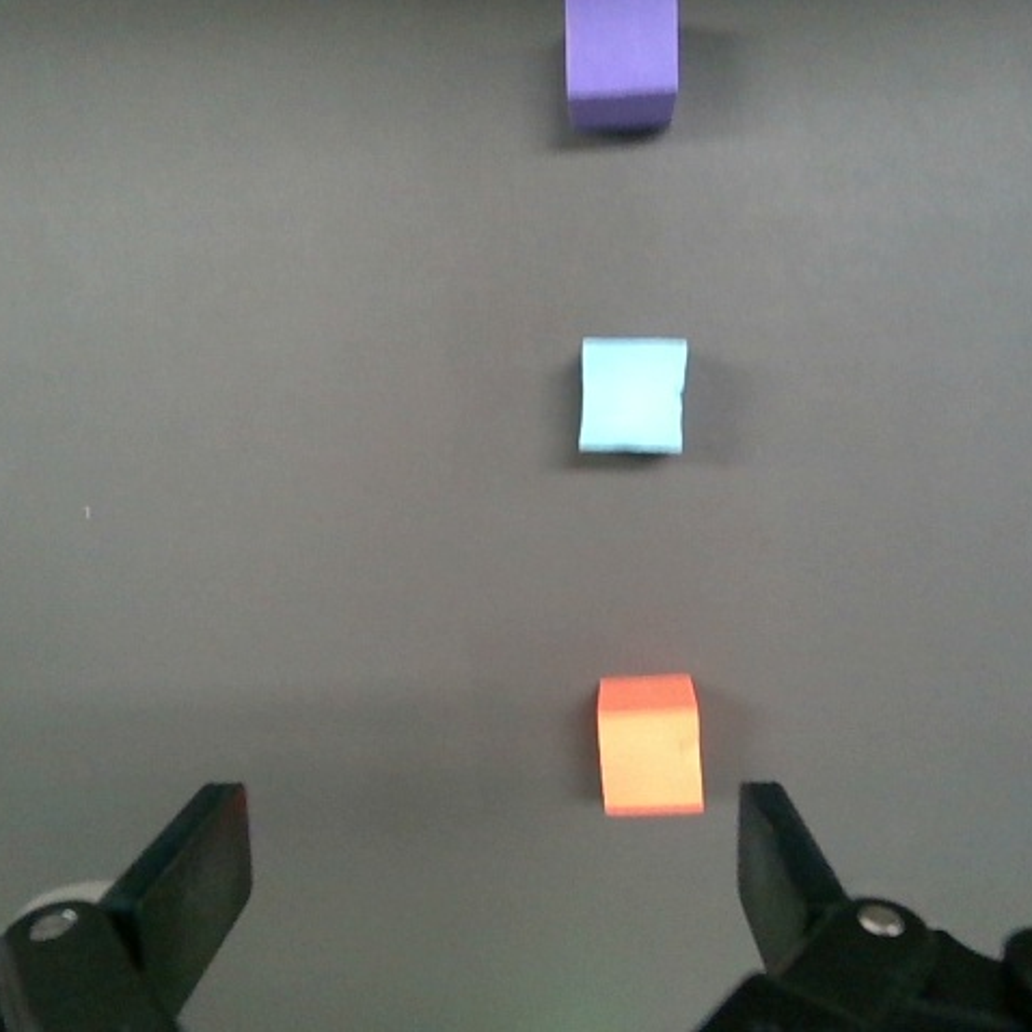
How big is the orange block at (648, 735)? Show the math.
True size ≈ 8.7 cm
Edge pixels: (645, 676), (653, 814)
Apparent size = √((653 − 645)² + (814 − 676)²) = 138 px
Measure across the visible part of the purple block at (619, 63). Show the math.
True size ≈ 6.1 cm
Edge pixels: (566, 63), (676, 63)
Apparent size = 676 − 566 = 110 px
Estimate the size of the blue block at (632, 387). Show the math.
True size ≈ 6.5 cm
Edge pixels: (631, 451), (634, 339)
Apparent size = √((634 − 631)² + (451 − 339)²) = 112 px
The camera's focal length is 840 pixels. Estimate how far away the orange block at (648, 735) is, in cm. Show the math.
Depth = focal length × true size / apparent size = 840 × 8.7 / 138 = 53.0 cm
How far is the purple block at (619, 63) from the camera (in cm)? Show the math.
Depth = focal length × true size / apparent size = 840 × 6.1 / 110 = 46.6 cm
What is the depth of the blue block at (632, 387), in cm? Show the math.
Depth = focal length × true size / apparent size = 840 × 6.5 / 112 = 48.8 cm
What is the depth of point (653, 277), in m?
0.526
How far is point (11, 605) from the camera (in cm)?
60.2
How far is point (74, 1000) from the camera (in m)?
0.091
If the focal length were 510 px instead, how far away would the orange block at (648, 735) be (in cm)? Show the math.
Depth = focal length × true size / apparent size = 510 × 8.7 / 138 = 32.2 cm
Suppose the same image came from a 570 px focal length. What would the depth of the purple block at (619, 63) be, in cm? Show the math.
Depth = focal length × true size / apparent size = 570 × 6.1 / 110 = 31.6 cm
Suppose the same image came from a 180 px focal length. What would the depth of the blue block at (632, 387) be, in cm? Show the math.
Depth = focal length × true size / apparent size = 180 × 6.5 / 112 = 10.4 cm
